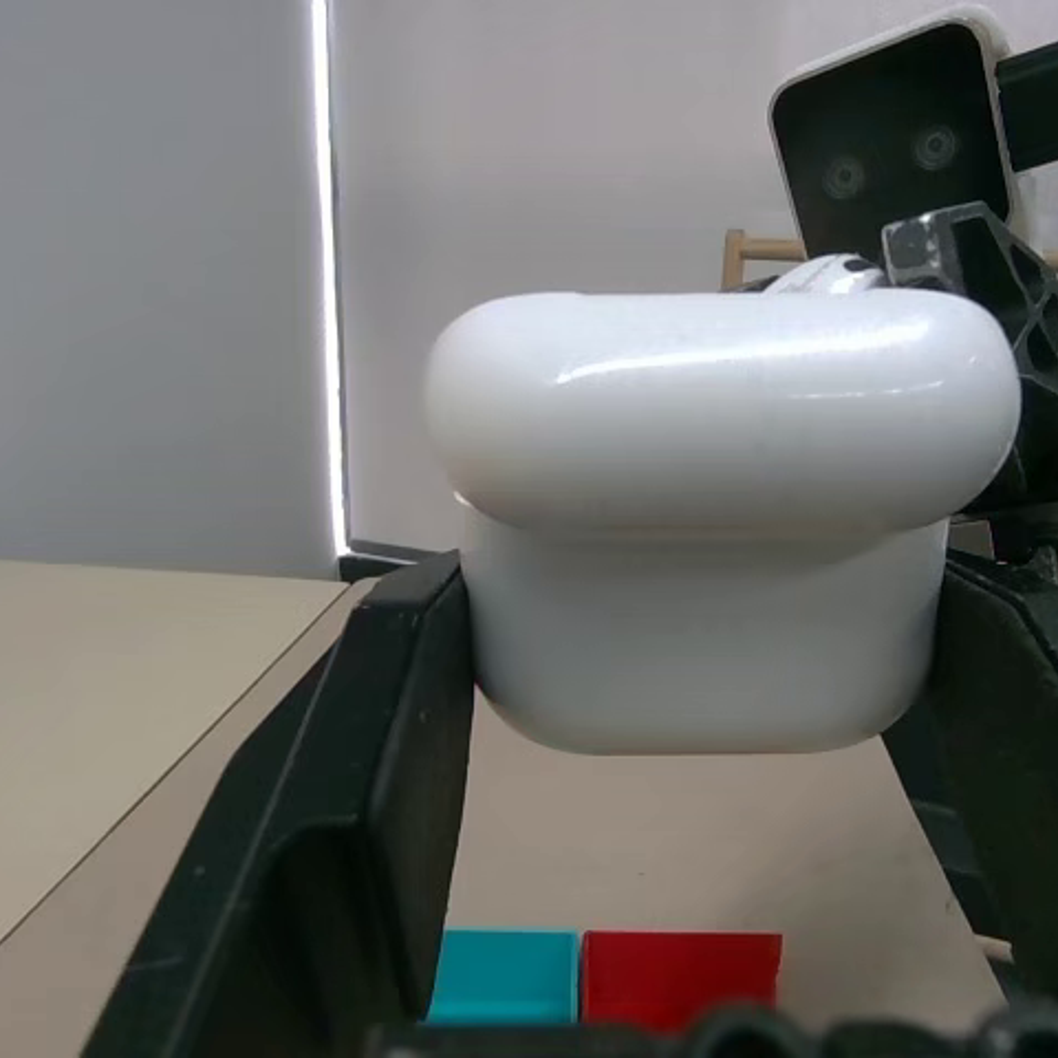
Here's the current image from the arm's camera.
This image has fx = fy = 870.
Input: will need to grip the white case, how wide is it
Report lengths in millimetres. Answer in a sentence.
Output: The real width of the white case is roughly 46 mm.
